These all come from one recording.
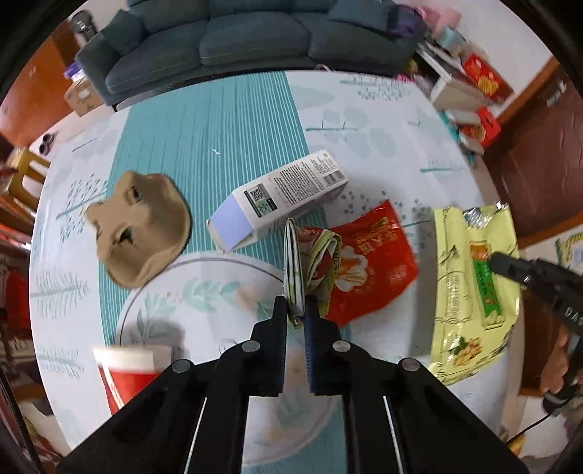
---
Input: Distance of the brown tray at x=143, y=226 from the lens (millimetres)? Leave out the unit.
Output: 124
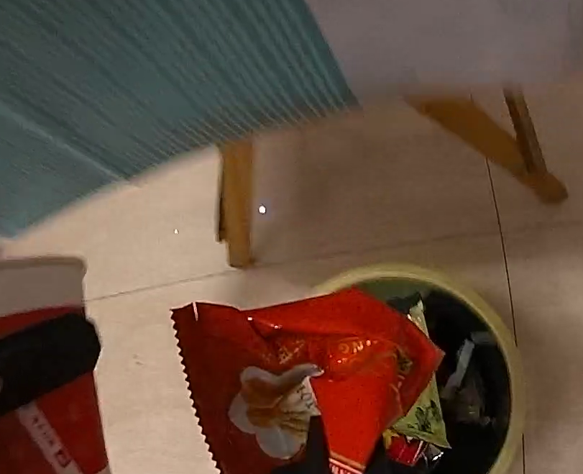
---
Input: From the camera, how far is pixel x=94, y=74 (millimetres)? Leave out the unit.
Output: 120
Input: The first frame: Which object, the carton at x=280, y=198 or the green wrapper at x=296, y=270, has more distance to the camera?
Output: carton
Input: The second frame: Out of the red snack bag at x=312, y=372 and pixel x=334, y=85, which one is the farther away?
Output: pixel x=334, y=85
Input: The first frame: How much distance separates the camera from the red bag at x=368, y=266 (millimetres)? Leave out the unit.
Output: 167
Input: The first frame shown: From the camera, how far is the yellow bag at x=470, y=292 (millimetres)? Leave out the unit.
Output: 153
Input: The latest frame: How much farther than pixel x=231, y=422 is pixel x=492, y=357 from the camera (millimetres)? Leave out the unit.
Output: 264
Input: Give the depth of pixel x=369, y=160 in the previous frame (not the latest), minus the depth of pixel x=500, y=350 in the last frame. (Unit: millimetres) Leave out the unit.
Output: -129
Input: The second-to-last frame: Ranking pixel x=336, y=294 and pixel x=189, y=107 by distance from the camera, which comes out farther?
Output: pixel x=189, y=107
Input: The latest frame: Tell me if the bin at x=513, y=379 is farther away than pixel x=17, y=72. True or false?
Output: true
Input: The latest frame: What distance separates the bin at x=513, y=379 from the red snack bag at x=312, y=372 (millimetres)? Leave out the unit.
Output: 260
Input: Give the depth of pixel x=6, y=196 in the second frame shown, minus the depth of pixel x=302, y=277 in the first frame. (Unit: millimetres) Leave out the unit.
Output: 76
